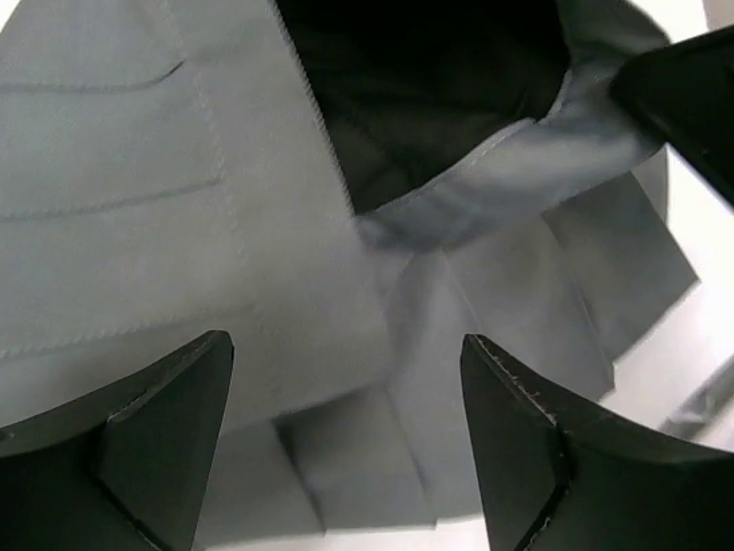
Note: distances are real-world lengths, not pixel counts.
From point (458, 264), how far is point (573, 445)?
197mm

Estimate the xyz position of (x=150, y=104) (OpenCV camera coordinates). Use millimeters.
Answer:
(-81, -64, 197)

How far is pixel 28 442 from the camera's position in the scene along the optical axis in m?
0.072

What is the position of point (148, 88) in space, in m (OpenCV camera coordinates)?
(-0.082, -0.070, 0.197)

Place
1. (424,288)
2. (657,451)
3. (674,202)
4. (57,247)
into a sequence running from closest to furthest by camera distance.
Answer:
(657,451) → (57,247) → (424,288) → (674,202)

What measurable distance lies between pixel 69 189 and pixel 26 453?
14.8 centimetres

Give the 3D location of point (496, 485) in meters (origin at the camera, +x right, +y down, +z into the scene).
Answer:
(0.027, 0.044, 0.109)

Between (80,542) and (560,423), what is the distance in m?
0.073

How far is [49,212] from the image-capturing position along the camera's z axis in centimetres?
18.5

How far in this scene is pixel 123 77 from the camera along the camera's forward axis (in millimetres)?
195

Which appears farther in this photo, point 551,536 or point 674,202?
point 674,202

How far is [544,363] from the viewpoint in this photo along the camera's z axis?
0.940 feet

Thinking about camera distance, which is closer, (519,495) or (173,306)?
(519,495)

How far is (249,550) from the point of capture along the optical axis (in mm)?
235

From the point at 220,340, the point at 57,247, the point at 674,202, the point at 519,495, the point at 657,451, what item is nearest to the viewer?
the point at 657,451

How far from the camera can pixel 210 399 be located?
13.3 centimetres

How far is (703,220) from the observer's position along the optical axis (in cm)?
38.0

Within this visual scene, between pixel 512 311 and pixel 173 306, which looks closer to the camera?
pixel 173 306

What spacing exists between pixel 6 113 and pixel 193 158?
0.063 metres

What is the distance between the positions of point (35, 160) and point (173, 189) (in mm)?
47

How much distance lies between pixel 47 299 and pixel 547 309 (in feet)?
0.780

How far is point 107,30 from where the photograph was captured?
192mm

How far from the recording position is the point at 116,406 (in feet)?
0.297
